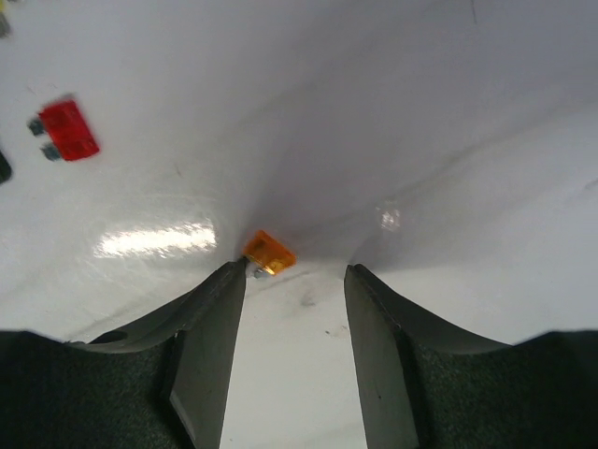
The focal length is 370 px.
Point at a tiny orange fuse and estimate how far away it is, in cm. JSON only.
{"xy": [264, 250], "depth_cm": 14.6}
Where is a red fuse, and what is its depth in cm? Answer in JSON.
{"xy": [61, 119], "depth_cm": 12.0}
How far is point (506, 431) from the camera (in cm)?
4.3
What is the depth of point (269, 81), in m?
0.119
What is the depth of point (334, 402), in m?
0.193
